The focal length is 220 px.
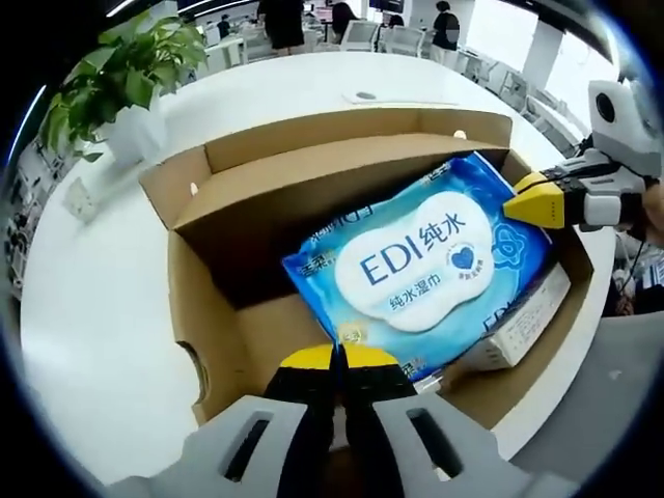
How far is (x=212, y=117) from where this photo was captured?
1.093ft

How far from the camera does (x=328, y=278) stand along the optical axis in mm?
133

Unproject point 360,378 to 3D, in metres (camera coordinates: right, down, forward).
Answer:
(0.008, 0.050, 0.072)

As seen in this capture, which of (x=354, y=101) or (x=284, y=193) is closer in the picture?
(x=284, y=193)

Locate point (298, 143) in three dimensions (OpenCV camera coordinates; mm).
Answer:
(-49, -122, 235)

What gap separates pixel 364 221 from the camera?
139 mm

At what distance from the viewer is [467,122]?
7.94 inches

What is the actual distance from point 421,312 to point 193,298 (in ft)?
0.42

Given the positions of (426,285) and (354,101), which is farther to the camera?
(354,101)

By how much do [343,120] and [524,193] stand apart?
216 mm

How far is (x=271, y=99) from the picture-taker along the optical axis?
0.36 meters

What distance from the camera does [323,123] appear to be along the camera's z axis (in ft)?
0.77

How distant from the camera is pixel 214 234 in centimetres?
11.2

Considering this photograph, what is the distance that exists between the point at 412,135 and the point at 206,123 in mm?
374

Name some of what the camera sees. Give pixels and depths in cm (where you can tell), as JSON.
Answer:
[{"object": "white desk", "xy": [93, 311]}, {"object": "blue-and-white soft plastic wet-wipe pack", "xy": [420, 268], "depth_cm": 12.5}, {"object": "open brown cardboard shoe box", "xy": [213, 342], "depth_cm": 9.6}, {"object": "brown corrugated cardboard shoe box", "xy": [259, 197], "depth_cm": 10.9}]

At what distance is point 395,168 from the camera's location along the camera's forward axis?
0.429ft

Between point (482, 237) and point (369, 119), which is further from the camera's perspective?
point (369, 119)

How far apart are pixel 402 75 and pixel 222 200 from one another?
0.67 meters
